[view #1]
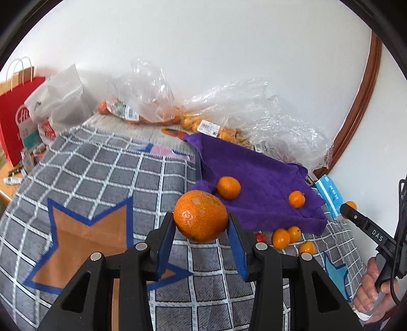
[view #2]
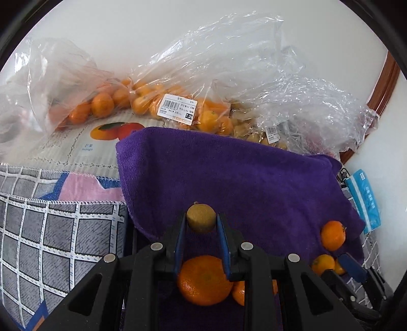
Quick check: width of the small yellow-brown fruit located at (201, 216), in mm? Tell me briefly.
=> Best guess: 23 mm.
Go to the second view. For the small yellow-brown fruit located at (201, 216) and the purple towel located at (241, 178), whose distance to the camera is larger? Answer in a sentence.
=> I think the purple towel.
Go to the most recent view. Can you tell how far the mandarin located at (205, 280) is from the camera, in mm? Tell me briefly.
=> Roughly 85 mm.
